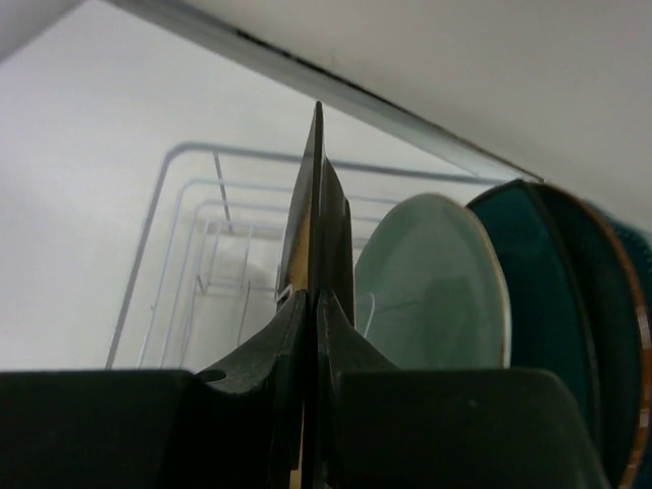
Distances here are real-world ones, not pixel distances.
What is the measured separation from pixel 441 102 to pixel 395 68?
65 millimetres

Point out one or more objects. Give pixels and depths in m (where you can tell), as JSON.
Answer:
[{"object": "mustard-yellow plate", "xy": [310, 204], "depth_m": 0.158}, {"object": "dark teal plates", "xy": [555, 295], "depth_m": 0.182}, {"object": "pale green plate", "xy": [438, 285]}]

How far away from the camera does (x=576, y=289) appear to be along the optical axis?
17.8 centimetres

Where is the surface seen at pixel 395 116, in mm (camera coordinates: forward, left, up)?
(487, -82, 158)

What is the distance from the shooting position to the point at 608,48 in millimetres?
339

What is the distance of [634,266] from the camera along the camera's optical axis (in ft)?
0.594

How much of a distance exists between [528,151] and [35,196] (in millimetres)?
524

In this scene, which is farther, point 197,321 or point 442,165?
point 442,165

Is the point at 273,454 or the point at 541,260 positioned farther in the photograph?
the point at 541,260

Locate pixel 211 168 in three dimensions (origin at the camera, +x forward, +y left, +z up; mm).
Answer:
(428, 124, 84)

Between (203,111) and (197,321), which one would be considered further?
(203,111)

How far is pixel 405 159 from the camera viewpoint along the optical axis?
46.0 centimetres

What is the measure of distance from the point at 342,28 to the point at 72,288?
1.256ft

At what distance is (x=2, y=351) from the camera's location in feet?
1.087

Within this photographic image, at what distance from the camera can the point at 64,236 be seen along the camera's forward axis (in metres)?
0.379

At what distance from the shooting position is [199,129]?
1.468 ft

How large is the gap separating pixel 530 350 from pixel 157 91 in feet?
1.533

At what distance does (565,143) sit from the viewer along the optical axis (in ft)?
1.392
